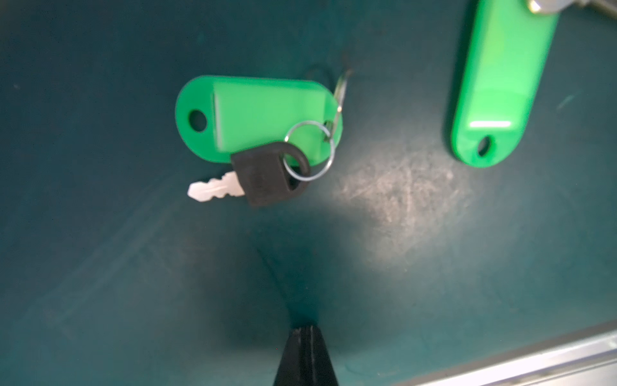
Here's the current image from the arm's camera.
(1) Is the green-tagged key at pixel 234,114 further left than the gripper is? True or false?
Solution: true
